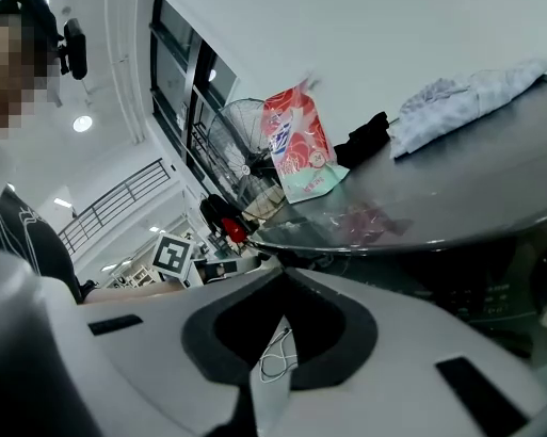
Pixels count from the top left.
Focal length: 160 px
Out of point (154, 92) and point (363, 119), which one is the farther away?
=> Point (154, 92), it's more distant.
Depth reading at point (145, 154)?
=> I'd say 4.13 m.
Estimate how far from the lens point (175, 155) is.
=> I'd estimate 3.72 m.
distance from camera to point (189, 173)?
=> 3.87 m or so.
please estimate depth for point (191, 126)
=> That's 2.42 m.
Quick check: how far is point (363, 119) from point (191, 126)?
=> Somewhere around 2.87 m.
Report the depth value at point (159, 174).
=> Approximately 4.42 m.
